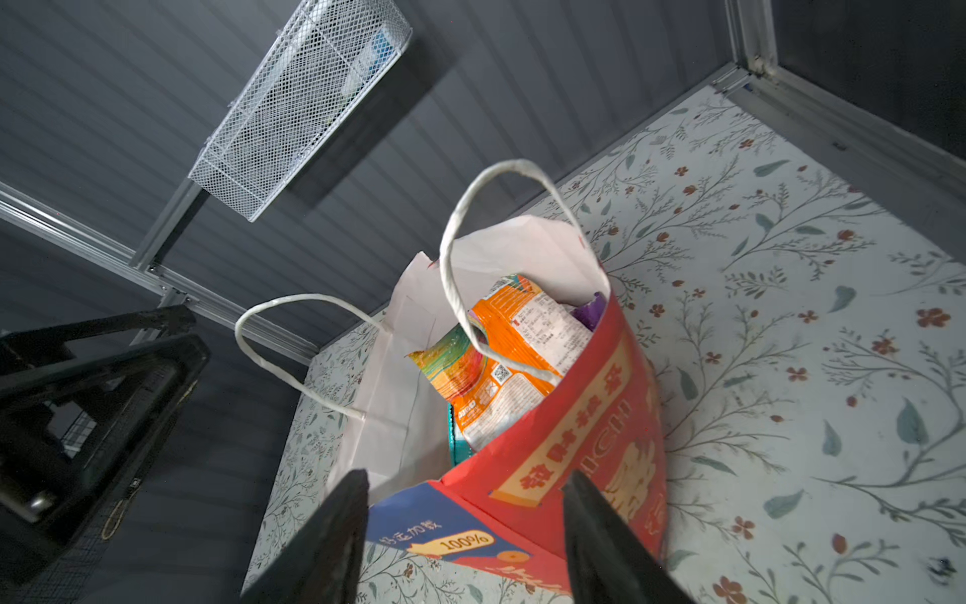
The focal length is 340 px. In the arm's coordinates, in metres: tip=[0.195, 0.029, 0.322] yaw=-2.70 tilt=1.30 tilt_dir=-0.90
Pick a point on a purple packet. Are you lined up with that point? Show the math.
Purple packet: at (588, 313)
Going straight down, the gripper lands at: (711, 589)
Gap right in the image: about 0.015 m (measured parallel to the ground, though from here the point appears left of the landing spot)
Gap up in the image: about 0.137 m
Image right, in the arm's axes = (cos(yaw), sin(yaw)) = (cos(-2.70), sin(-2.70)) = (-0.904, -0.427)
Image up, in the arm's axes = (-sin(yaw), cos(yaw)) = (0.427, -0.904)
Move = gap right * image right + gap up * image up = 0.015 * (-0.904, -0.427) + 0.137 * (0.427, -0.904) = (0.045, -0.130) m
New position = tip + move = (0.195, 0.029) + (0.045, -0.130) = (0.240, -0.101) m
Length of the move = sqrt(0.045^2 + (-0.130)^2) = 0.138 m
Lined up (within 0.02 m)? 0.138 >= 0.02, so no
